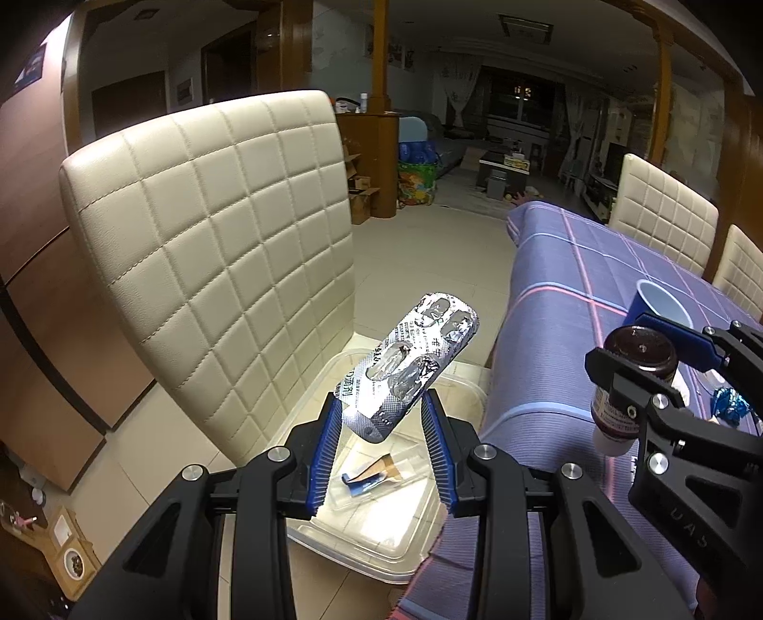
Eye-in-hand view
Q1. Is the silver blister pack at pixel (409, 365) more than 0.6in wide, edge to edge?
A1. yes

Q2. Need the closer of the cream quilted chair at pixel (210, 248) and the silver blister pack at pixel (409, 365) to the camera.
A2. the silver blister pack

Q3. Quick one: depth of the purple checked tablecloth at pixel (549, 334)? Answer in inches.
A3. 9in

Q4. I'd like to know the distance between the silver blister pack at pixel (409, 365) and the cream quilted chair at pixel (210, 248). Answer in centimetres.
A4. 25cm

